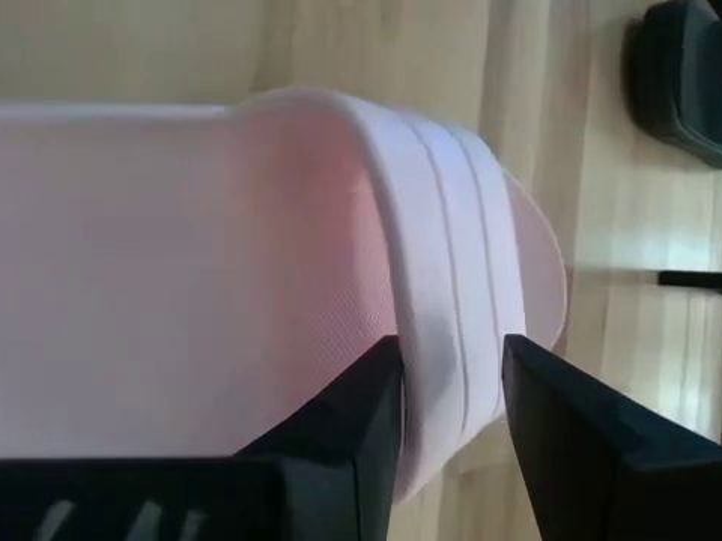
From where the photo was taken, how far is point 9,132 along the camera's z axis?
0.11m

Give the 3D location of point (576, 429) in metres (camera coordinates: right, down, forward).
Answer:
(0.031, 0.023, 0.066)

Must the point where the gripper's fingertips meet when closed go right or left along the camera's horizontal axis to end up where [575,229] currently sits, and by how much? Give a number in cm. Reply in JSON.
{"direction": "right", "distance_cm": 9.4}

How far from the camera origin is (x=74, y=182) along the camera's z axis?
0.12 meters

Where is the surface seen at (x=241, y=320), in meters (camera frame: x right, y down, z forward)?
(-0.033, 0.014, 0.141)

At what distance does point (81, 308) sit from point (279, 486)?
10.3 centimetres

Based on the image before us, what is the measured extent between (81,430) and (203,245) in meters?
0.05

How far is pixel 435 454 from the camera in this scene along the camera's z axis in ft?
0.35

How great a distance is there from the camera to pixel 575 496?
0.07m

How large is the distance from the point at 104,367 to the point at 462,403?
0.280ft

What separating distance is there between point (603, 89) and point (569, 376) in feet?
0.82

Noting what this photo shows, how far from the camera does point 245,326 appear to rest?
142 mm

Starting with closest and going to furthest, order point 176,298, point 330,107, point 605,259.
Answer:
point 330,107 < point 176,298 < point 605,259

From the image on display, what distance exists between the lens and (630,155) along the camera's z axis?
0.29 meters

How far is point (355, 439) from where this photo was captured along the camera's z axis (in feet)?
0.20

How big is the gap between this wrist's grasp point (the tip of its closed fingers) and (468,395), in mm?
12

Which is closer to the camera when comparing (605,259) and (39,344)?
(39,344)

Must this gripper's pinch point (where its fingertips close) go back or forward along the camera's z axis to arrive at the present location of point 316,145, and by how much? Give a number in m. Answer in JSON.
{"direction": "forward", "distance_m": 0.024}

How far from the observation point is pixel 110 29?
0.405ft

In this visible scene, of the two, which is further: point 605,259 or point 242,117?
point 605,259

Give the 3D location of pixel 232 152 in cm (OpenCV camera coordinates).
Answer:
(-3.4, -3.2, 13.7)

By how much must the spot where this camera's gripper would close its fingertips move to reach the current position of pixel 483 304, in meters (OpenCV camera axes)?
(0.007, -0.011, 0.010)

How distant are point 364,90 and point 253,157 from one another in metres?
0.05

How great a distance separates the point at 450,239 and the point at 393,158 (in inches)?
0.89

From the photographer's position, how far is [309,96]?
4.59 inches

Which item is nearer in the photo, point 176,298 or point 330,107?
point 330,107

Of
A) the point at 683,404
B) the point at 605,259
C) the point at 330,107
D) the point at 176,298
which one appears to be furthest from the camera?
the point at 683,404
